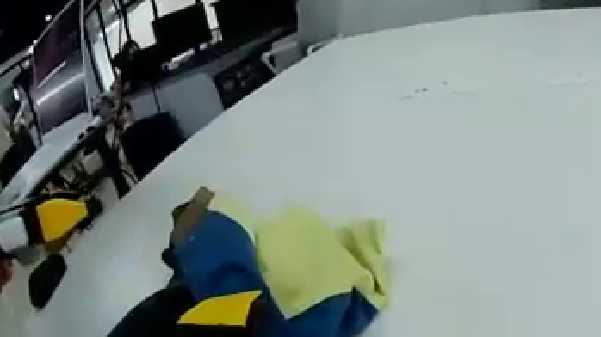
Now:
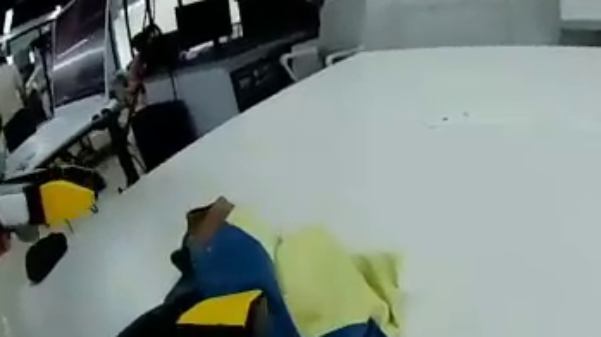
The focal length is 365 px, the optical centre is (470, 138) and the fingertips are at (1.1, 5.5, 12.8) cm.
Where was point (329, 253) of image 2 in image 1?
[311, 229]
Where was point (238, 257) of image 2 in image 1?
[219, 241]
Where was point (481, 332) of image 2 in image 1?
[468, 293]
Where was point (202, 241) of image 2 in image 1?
[184, 231]
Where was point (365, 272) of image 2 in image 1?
[349, 244]
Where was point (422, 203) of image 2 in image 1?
[404, 172]
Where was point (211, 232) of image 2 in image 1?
[193, 221]
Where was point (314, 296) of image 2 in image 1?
[295, 272]
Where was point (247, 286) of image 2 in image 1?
[233, 274]
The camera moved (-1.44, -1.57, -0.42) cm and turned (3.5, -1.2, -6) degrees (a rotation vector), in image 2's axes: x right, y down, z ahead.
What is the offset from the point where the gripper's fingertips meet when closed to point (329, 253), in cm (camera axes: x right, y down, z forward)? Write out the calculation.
In image 1: (311, 229)
Lens distortion: too large to triangulate
Depth by eye ≈ 21.6 cm
Right of the camera ≈ -9.1 cm
Down from the camera ≈ 7.5 cm
From the fingertips = (right, down, depth) - fingertips = (-9.1, 7.5, 21.6) - (1.1, 5.5, 12.8) = (-10.2, 2.0, 8.8) cm
Is that point where the fingertips would close? no
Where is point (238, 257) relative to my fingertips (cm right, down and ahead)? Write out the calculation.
In image 1: (219, 241)
Lens distortion: too large to triangulate
Depth by eye ≈ 17.4 cm
Right of the camera ≈ -13.6 cm
Down from the camera ≈ 7.0 cm
From the fingertips = (right, down, depth) - fingertips = (-13.6, 7.0, 17.4) - (1.1, 5.5, 12.8) = (-14.7, 1.5, 4.6) cm
Is that point where the fingertips would close? no
